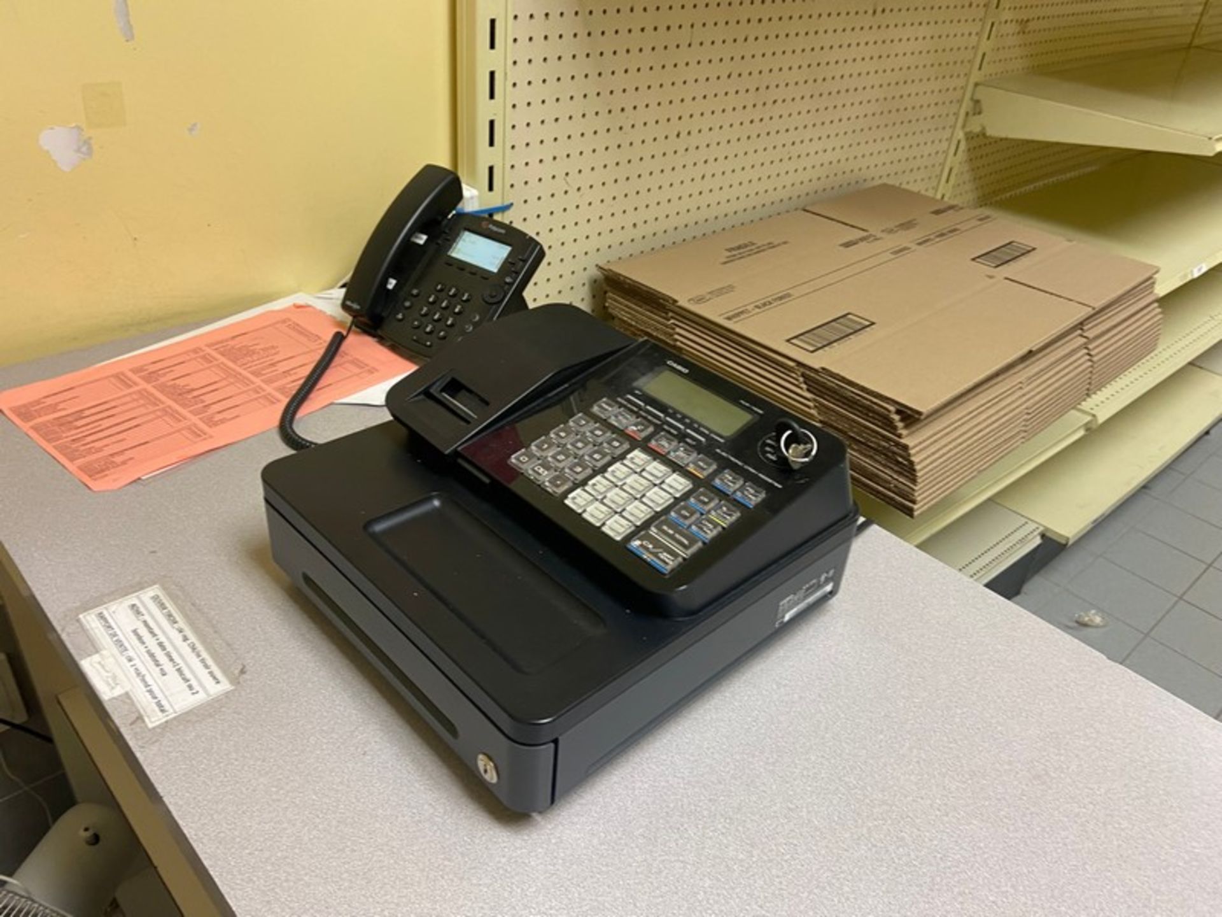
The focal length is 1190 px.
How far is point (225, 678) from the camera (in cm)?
87.5
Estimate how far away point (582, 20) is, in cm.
125.5
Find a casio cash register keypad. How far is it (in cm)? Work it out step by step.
Location: (637, 484)
Edge pixels: (532, 443), (737, 521)
Size in the image = √((737 − 532)² + (521 − 443)²) = 219 px
Actual size ≈ 16.4 cm
Depth = focal length × actual size / size in the image = 1190 × 16.4 / 219 = 89.1 cm
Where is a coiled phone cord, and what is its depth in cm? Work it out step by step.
Location: (308, 390)
Edge pixels: (285, 444), (353, 319)
Size in the image = √((353 − 285)² + (444 − 319)²) = 142 px
Actual size ≈ 13.3 cm
Depth = focal length × actual size / size in the image = 1190 × 13.3 / 142 = 111.5 cm
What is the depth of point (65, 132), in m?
1.080
